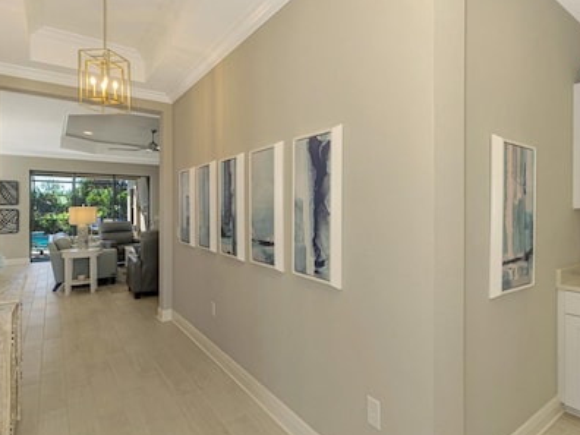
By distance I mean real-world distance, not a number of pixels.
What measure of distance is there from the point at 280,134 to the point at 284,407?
1724mm

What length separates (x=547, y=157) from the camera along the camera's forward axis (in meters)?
2.21

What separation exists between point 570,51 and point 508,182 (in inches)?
52.3

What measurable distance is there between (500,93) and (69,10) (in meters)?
3.40

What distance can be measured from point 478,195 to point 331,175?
0.73m

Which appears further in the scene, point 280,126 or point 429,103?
point 280,126

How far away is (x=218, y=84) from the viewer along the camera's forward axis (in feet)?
11.5

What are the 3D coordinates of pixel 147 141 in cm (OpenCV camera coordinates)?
(-262, -146, 792)

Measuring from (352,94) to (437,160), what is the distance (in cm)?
62

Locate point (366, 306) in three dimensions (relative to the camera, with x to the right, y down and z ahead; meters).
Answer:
(0.37, 0.42, 1.84)

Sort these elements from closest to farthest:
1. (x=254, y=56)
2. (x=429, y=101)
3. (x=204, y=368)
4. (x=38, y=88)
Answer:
1. (x=429, y=101)
2. (x=254, y=56)
3. (x=204, y=368)
4. (x=38, y=88)

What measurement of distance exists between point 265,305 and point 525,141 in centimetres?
195

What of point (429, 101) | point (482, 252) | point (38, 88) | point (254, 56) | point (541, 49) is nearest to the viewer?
point (429, 101)

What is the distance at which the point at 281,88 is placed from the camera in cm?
250

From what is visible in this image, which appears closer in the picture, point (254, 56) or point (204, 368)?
point (254, 56)

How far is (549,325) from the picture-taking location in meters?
2.28

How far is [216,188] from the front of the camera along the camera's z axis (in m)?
3.59

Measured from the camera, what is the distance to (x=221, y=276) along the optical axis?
11.6 feet

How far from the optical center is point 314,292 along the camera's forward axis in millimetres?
2230

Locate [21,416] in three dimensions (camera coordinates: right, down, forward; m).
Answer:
(-1.69, 1.28, 2.91)

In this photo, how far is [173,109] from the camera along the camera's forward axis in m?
4.87

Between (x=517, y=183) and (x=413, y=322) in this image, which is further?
(x=517, y=183)

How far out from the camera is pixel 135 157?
10989 mm
